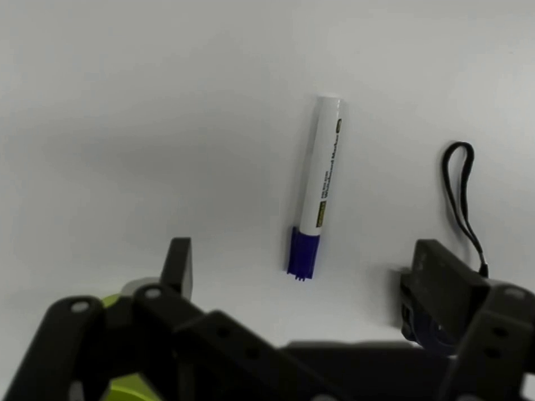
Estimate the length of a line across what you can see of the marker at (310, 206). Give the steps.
Actual size ≈ 13.2 cm
Opposite edges: (296, 278), (334, 97)
Size in pixels = sqrt((334 - 296)^2 + (278 - 97)^2) = 185 px
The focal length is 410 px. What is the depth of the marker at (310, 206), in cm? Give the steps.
Depth = focal length * actual size / size in pixels = 410 * 13.2 / 185 = 29.3 cm
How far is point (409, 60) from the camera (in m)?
0.27
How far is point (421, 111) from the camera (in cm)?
27.9
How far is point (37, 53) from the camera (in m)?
0.26
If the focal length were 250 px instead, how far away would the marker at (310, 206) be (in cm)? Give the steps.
Depth = focal length * actual size / size in pixels = 250 * 13.2 / 185 = 17.8 cm
